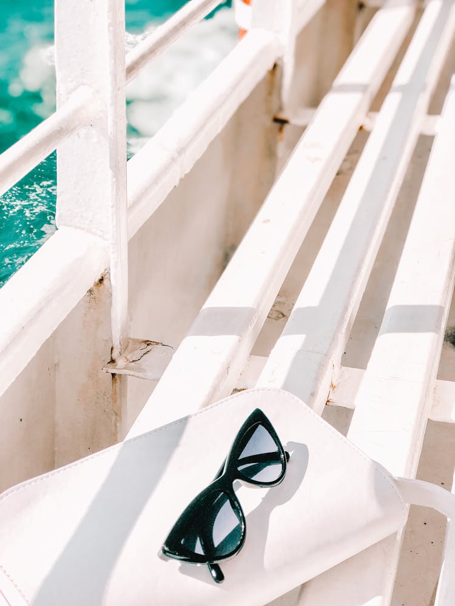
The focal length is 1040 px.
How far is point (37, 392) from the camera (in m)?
1.151
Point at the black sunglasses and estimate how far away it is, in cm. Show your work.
Position in the image: (221, 502)
Edges: (189, 561), (272, 425)
Size in pixels = √((272 − 189)² + (561 − 425)²) = 159 px
Actual size ≈ 12.3 cm
Depth = focal length × actual size / size in pixels = 1040 × 12.3 / 159 = 80.5 cm
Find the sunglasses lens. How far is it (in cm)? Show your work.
Position in the image: (208, 529)
Edges: (174, 552), (237, 509)
Size in pixels = √((237 − 174)² + (552 − 509)²) = 76 px
Actual size ≈ 5.8 cm
Depth = focal length × actual size / size in pixels = 1040 × 5.8 / 76 = 79.4 cm
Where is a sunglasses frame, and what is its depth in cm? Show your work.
Position in the image: (229, 492)
Edges: (187, 561), (268, 419)
Size in pixels = √((268 − 187)² + (561 − 419)²) = 163 px
Actual size ≈ 12.7 cm
Depth = focal length × actual size / size in pixels = 1040 × 12.7 / 163 = 81.0 cm
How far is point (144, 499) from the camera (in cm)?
81.6
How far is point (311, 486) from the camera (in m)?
0.834
